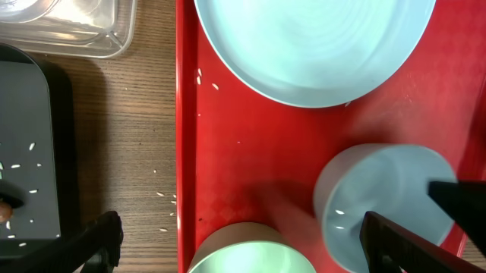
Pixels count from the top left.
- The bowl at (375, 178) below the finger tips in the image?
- No.
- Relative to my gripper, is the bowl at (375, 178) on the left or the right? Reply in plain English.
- In this image, the bowl at (375, 178) sits on the gripper's right.
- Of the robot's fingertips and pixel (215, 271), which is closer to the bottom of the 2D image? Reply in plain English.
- Pixel (215, 271) is nearer the bottom of the 2D image than the robot's fingertips.
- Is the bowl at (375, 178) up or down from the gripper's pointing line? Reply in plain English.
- In the gripper's own frame, the vertical direction toward the bowl at (375, 178) is down.
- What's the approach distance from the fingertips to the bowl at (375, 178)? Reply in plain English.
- Along the tool axis, the bowl at (375, 178) sits beyond the tool tip by 123 mm.
